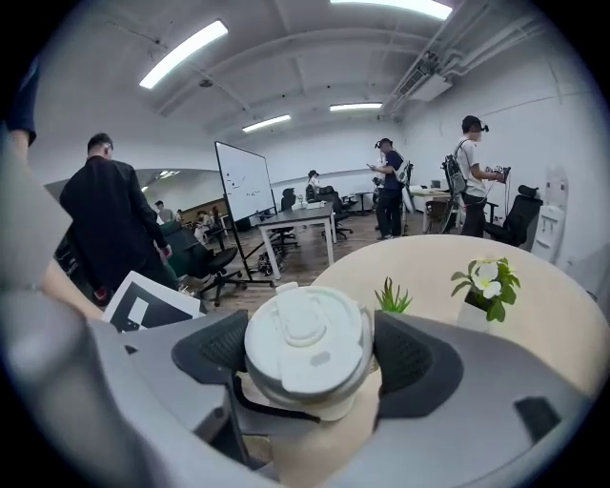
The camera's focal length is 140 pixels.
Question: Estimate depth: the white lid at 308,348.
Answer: Around 0.06 m.

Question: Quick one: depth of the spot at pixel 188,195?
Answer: Around 3.87 m.

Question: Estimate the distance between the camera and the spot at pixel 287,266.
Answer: Around 2.03 m.

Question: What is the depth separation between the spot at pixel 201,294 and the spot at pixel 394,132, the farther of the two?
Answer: Around 1.91 m.

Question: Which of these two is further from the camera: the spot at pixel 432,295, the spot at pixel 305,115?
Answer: The spot at pixel 305,115.

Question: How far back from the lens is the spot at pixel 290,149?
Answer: Around 3.79 m.

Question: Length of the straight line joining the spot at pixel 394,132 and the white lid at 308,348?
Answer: Around 5.48 m.

